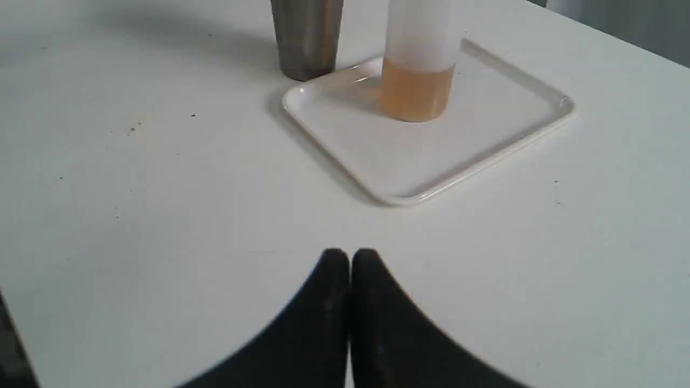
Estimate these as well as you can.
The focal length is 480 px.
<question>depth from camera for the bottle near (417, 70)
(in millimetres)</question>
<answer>Depth: 433 millimetres.</answer>
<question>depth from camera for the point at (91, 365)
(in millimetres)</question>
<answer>Depth: 278 millimetres.</answer>
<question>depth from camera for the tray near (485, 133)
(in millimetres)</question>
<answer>Depth: 479 millimetres.</answer>
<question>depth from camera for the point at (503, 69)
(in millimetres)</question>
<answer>Depth: 576 millimetres.</answer>
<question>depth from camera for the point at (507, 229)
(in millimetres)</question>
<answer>Depth: 387 millimetres.</answer>
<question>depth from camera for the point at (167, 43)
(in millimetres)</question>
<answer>Depth: 550 millimetres.</answer>
